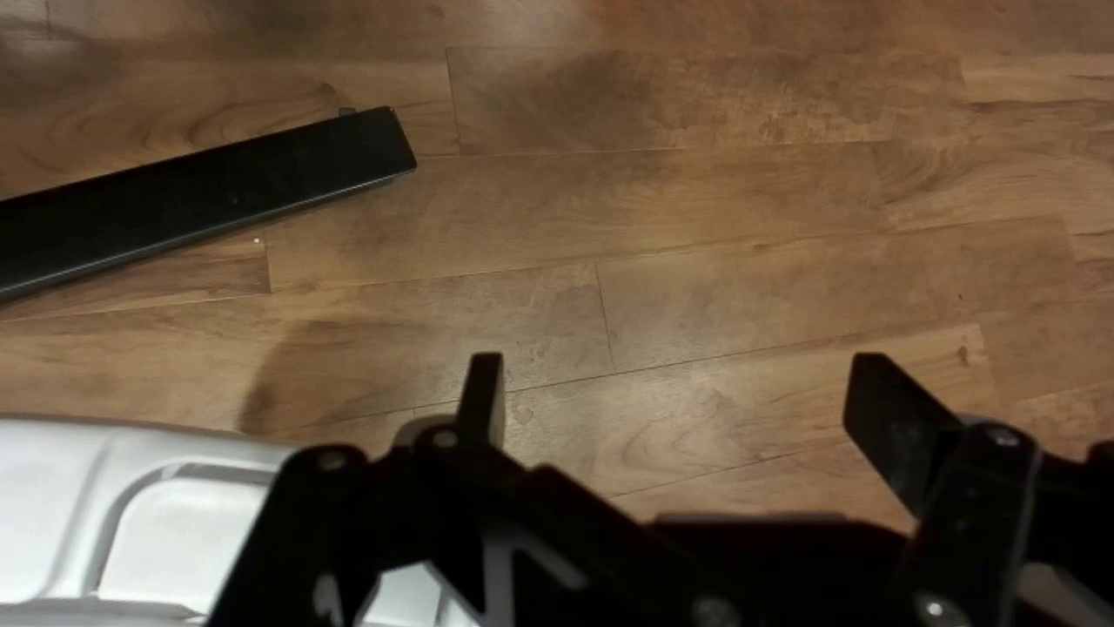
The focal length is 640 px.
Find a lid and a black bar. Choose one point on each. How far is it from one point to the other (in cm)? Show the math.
Lid: at (186, 539), depth ≈ 15.9 cm
Black bar: at (209, 192), depth ≈ 63.3 cm
Gap in the image plane ≈ 31.1 cm
Depth gap = 63.3 - 15.9 = 47.4 cm
Total distance = √(gap in the image plane² + depth gap²) = √(31.1² + 47.4²) = 56.7 cm
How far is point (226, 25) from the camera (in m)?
0.75
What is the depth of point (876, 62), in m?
1.06
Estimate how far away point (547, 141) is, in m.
0.85
